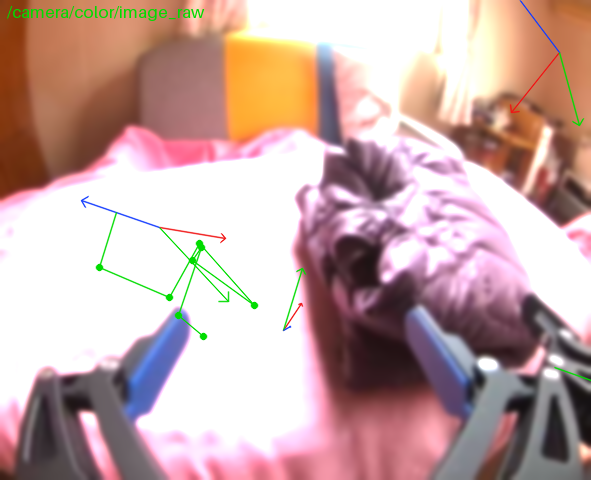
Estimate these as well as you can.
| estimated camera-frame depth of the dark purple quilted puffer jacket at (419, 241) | 18 cm |
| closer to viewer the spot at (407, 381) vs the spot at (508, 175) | the spot at (407, 381) |
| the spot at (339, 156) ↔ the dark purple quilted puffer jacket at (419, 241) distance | 13 cm |
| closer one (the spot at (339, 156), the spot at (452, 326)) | the spot at (452, 326) |
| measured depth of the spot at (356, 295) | 17 cm |
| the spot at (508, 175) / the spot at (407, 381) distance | 208 cm |
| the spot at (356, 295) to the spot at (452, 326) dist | 7 cm |
